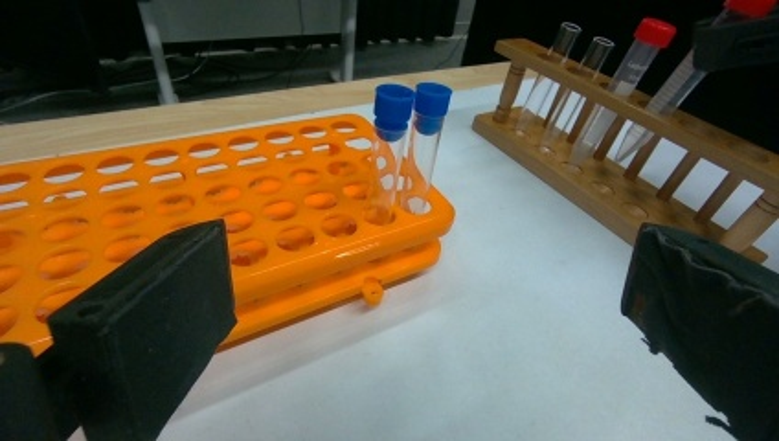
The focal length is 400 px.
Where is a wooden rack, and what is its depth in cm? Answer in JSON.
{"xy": [605, 186], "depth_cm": 32.2}
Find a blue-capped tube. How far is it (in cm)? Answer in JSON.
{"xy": [434, 94], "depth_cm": 17.2}
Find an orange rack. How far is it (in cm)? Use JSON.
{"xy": [280, 179], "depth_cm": 22.0}
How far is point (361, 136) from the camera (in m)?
0.265
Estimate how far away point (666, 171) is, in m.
0.373
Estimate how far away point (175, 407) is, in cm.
6.7
